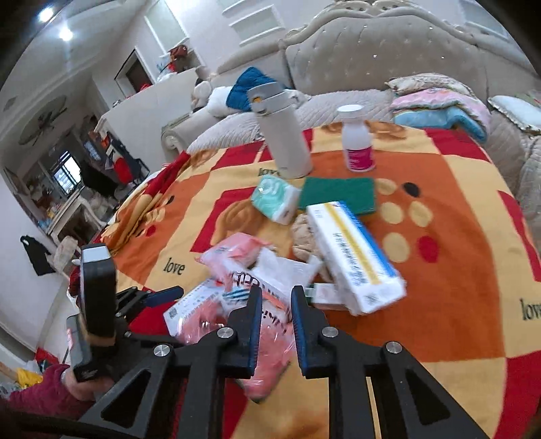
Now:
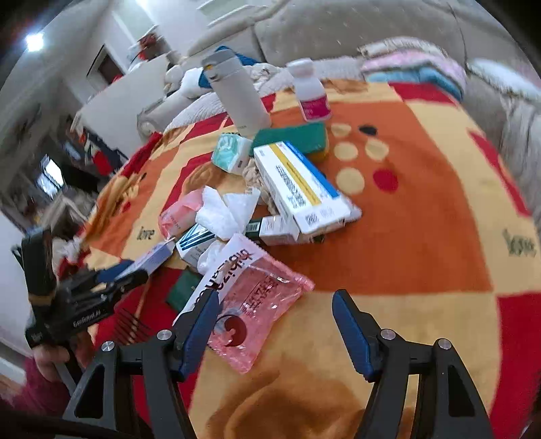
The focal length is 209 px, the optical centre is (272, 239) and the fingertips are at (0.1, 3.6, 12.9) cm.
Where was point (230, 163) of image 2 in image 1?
[275, 211]
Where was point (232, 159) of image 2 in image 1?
[277, 208]
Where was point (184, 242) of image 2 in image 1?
[229, 295]
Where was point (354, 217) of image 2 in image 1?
[405, 293]
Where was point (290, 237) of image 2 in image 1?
[344, 307]
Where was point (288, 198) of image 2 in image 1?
[349, 273]
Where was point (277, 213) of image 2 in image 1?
[331, 281]
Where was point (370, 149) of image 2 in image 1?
[413, 212]
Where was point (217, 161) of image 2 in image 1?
[259, 205]
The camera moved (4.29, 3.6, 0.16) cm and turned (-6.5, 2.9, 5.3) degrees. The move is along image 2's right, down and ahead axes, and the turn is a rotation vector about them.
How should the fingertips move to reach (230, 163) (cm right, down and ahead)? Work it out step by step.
Same point in image 1: (275, 211)
Lens distortion: too large to triangulate
Depth by eye ~ 26.6 cm
Right of the camera ~ -5.7 cm
Down from the camera ~ -10.4 cm
Offset = (right, down, depth) - fingertips = (-5.7, -10.4, 26.6) - (0.1, 3.6, 12.9) = (-5.8, -14.0, 13.7) cm
Would the fingertips close on that exact spot? no
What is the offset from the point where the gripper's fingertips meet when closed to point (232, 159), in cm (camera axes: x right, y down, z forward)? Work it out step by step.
Same point in image 1: (277, 208)
Lens distortion: too large to triangulate
Depth by eye ~ 26.5 cm
Right of the camera ~ -5.4 cm
Down from the camera ~ -10.9 cm
Offset = (right, down, depth) - fingertips = (-5.4, -10.9, 26.5) - (0.1, 3.6, 12.9) = (-5.5, -14.5, 13.6) cm
Would the fingertips close on that exact spot? no
